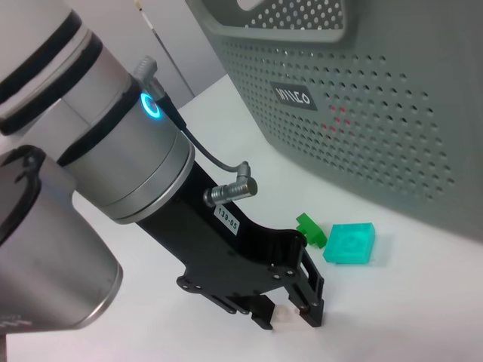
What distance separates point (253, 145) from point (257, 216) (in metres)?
0.13

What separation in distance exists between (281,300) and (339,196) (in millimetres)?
109

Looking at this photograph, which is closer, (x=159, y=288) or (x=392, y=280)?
(x=392, y=280)

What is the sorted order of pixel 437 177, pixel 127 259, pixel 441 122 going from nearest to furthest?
pixel 441 122, pixel 437 177, pixel 127 259

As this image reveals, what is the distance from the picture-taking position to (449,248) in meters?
0.31

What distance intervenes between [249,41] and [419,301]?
0.702 feet

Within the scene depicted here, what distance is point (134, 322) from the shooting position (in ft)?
1.34

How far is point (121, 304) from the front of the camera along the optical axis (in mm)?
436

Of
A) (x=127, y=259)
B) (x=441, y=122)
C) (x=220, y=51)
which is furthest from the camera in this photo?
(x=127, y=259)

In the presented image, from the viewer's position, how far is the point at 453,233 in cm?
31.3

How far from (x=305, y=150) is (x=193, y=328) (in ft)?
0.58

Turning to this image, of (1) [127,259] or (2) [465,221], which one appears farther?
(1) [127,259]

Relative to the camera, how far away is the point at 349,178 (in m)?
0.37

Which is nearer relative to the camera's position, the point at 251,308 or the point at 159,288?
the point at 251,308

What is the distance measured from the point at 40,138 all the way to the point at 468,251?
0.26 meters

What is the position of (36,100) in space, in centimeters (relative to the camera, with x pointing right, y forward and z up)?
(-8.2, 18.0, 3.2)

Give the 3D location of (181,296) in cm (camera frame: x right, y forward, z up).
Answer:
(-5.6, 40.3, -9.9)

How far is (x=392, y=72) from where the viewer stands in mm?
244

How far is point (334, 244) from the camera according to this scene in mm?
348

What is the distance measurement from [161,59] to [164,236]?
0.66m

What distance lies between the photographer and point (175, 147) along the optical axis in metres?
0.22

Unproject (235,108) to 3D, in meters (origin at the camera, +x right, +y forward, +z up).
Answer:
(-0.015, 0.650, 0.107)

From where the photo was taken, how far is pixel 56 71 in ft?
0.59
